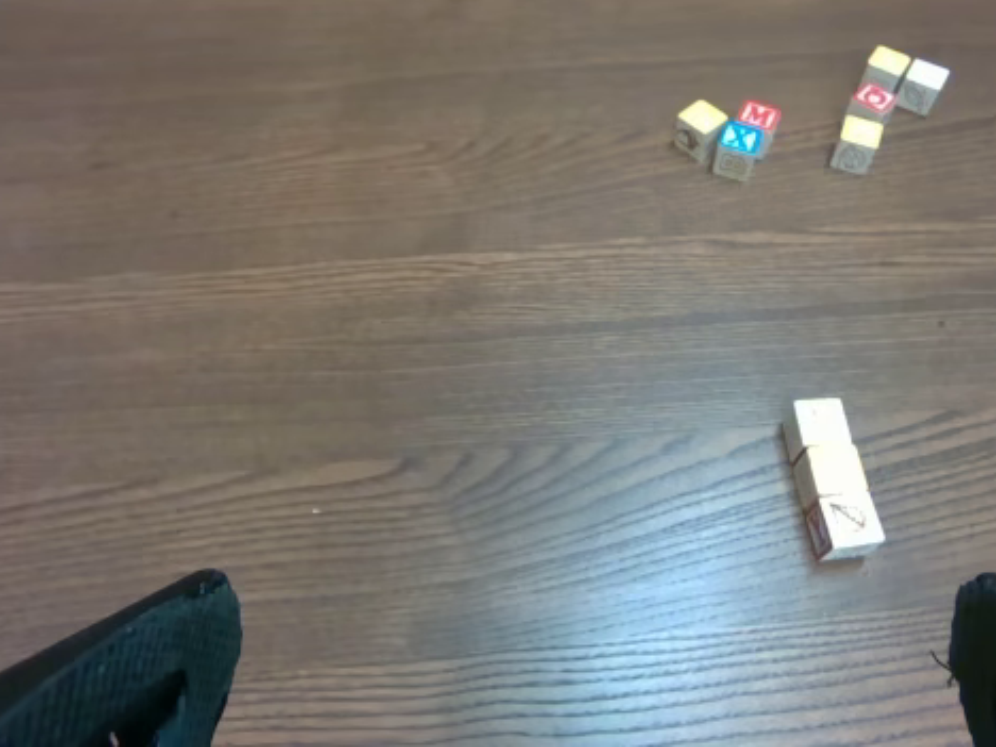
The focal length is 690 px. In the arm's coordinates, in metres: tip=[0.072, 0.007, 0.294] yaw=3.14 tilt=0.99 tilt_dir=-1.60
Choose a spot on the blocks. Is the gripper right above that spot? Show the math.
Blocks: at (837, 477)
Spot straight below the gripper: (558, 726)
Error right in the picture ~ 0.158 m
Error up in the picture ~ 0.127 m
Picture right, in the arm's axes = (cos(yaw), sin(yaw)) = (cos(3.14), sin(3.14)) = (-1.000, 0.002)
Picture up, in the arm's axes = (-sin(yaw), cos(yaw)) = (-0.002, -1.000)
Move = error right * picture right + error up * picture up = 0.158 * (-1.000, 0.002) + 0.127 * (-0.002, -1.000) = (-0.158, -0.127) m
Goal = tip + move = (0.072, 0.007) + (-0.158, -0.127) = (-0.086, -0.120) m
Length of the move = sqrt((-0.158)**2 + (-0.127)**2) = 0.203 m
Lined up (within 0.02 m)? 0.203 >= 0.02, so no
